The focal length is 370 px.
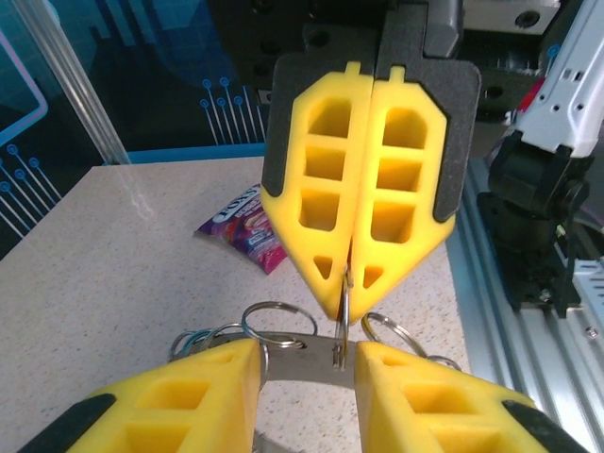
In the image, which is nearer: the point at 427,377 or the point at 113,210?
the point at 427,377

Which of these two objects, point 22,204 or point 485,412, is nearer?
point 485,412

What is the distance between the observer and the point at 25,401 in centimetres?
40.7

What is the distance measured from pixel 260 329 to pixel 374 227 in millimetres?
357

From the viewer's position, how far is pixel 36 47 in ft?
2.20

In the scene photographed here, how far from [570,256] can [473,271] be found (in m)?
0.10

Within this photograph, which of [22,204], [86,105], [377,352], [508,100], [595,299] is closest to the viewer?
[377,352]

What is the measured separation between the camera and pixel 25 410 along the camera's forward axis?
0.40m

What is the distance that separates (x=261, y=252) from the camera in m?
0.49

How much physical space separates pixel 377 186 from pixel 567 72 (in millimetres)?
344

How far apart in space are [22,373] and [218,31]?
0.51m

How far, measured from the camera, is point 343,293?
9.4cm

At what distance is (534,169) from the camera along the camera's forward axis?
1.194ft

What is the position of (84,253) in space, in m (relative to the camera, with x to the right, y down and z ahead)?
(-0.350, 0.044, 0.586)

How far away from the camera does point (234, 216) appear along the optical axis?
1.795ft

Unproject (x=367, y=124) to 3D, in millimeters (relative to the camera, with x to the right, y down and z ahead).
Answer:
(16, -25, 92)

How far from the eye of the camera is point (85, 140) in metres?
0.78
